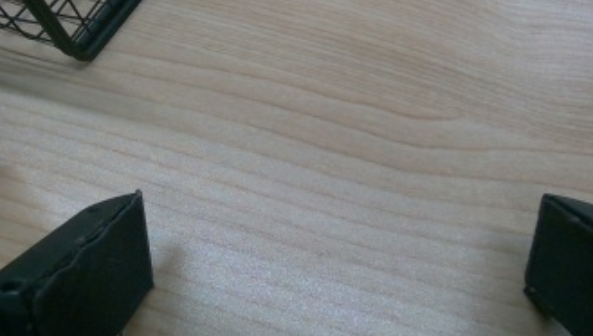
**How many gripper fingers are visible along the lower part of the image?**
Two gripper fingers

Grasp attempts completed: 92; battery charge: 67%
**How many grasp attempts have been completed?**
A total of 92 grasp attempts have been completed.

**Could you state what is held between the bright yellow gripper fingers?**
The gripper fingers are black rather than yellow, and nothing is held between them.

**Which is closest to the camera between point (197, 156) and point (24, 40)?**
point (197, 156)

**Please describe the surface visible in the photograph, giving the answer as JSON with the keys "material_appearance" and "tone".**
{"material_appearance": "wood grain", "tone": "pale"}

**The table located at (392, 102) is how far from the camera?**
12.0 centimeters

